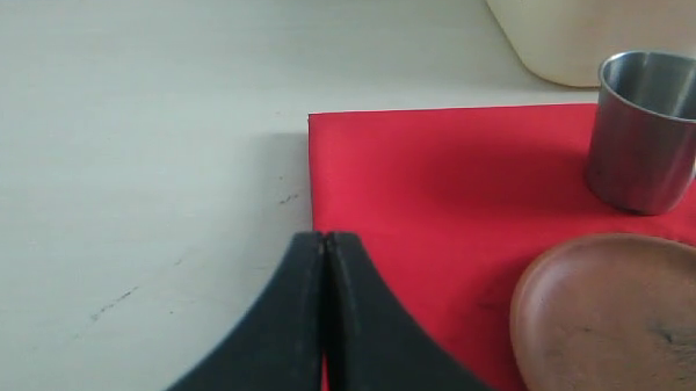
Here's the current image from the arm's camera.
Given that the red cloth at (455,196) won't move, must the plate at (604,306) go left or right to reach it?
left

Looking at this image, if the gripper moves 6.1 centimetres forward, will the fingertips stop short of the plate at (604,306)? Return a boolean.
true

In the camera view, which way is the red cloth at (455,196) from the cup: left or right?
left

Assuming the cup stays put, should the plate at (604,306) be carried down or up in the picture to reach it?
up

If the robot picked up the red cloth at (455,196), which way would it have to carry it in the image to reach the plate at (604,306), down or up?
down

